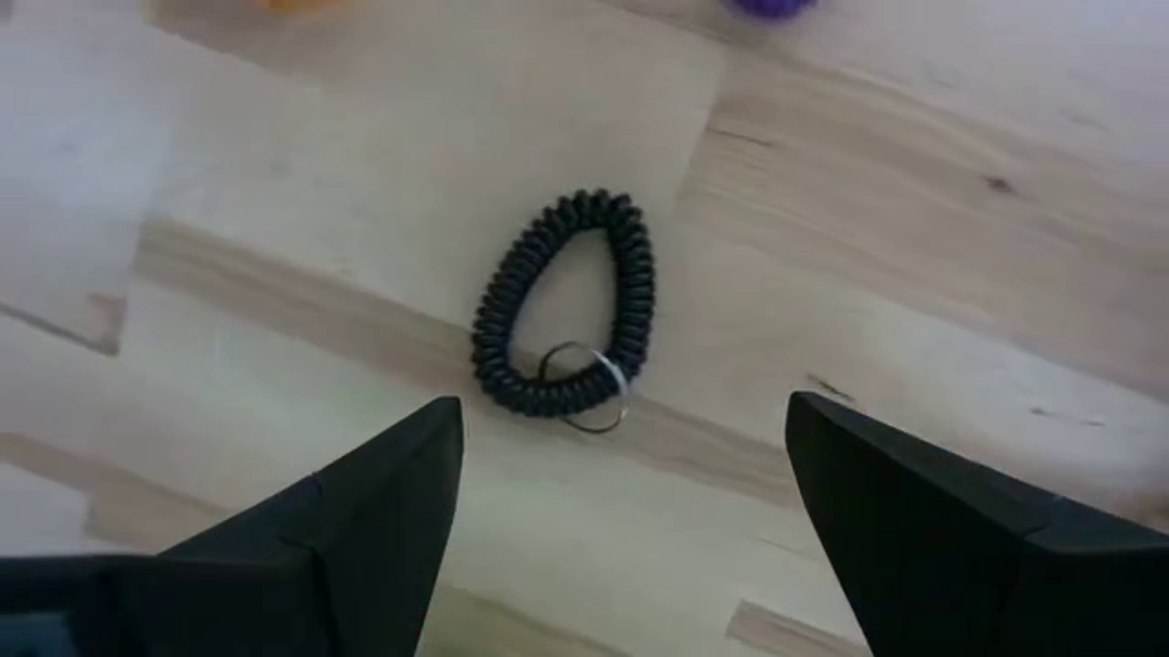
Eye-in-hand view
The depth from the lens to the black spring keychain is 148 millimeters.
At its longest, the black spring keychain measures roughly 57 millimeters.
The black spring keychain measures 41 millimeters across.
